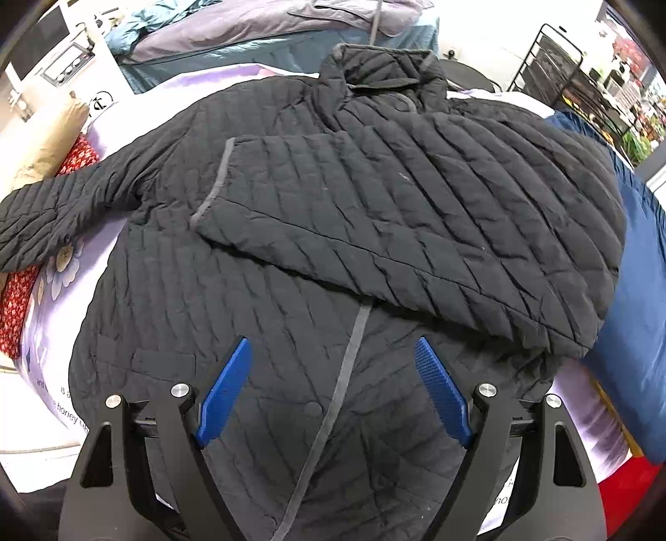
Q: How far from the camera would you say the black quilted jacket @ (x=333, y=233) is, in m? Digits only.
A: 0.215
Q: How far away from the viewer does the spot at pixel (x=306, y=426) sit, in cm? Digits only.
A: 18.3
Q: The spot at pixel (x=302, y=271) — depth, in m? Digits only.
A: 0.219
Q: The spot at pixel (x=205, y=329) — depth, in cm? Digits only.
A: 20.8
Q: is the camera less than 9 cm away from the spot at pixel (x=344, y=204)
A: No.
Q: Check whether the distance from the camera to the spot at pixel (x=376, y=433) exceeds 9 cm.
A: Yes.
